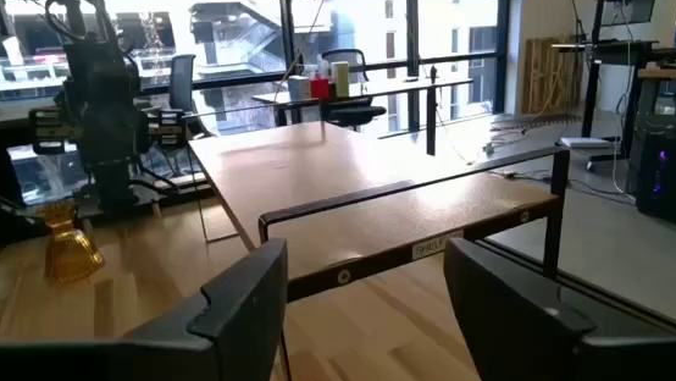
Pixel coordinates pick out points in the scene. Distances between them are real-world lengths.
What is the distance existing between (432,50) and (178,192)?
4.232 meters

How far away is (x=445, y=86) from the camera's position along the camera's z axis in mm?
3026

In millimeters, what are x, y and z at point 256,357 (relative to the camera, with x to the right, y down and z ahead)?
(-16, 32, 76)

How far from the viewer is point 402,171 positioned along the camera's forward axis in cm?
33.9

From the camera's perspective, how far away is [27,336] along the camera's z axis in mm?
393

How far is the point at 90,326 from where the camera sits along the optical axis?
40.1 cm

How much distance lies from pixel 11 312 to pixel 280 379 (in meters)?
0.337

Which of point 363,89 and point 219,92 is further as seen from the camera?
point 219,92

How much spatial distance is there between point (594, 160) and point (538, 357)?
3775 mm

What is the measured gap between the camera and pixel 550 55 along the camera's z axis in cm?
495.8

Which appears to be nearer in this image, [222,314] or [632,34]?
[222,314]

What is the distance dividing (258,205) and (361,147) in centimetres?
17.9

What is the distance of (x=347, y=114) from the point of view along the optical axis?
115.28 inches

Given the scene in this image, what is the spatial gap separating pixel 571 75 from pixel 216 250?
19.184ft

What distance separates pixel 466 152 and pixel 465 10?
1.893 meters

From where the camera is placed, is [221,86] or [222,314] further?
[221,86]

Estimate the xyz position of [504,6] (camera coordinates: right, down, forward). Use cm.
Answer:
(200.4, -221.3, 469.7)

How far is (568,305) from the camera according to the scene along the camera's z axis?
0.068 meters

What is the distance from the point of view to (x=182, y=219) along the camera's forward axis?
2.159 feet

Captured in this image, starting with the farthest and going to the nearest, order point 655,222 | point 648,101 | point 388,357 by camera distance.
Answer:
point 648,101, point 655,222, point 388,357

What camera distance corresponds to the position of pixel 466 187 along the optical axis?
0.286 m

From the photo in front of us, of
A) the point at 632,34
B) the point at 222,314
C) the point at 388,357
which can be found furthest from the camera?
the point at 632,34

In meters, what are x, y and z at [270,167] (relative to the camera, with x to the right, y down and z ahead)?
(-0.065, -0.022, 0.378)
